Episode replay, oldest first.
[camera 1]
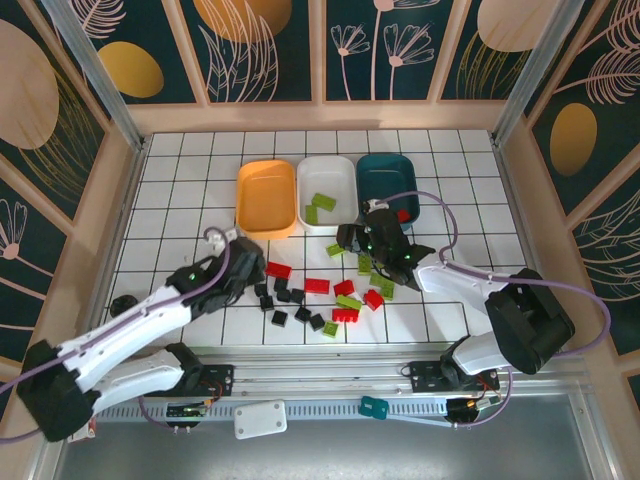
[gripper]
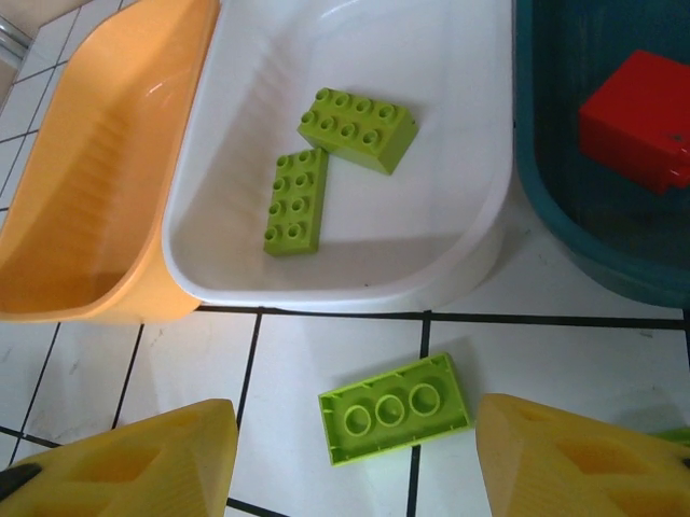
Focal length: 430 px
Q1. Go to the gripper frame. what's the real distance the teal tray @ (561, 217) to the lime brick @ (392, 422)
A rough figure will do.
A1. About 109 millimeters

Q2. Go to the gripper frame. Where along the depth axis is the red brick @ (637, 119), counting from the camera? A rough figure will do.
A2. About 154 millimeters

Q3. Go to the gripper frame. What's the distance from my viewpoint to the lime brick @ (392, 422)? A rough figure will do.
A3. About 181 millimeters

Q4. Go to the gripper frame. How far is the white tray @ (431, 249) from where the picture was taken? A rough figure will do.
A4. About 209 millimeters

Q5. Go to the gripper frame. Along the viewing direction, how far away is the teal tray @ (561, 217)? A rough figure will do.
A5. About 123 millimeters

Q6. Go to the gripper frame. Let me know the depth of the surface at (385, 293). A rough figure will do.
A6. About 142 millimeters

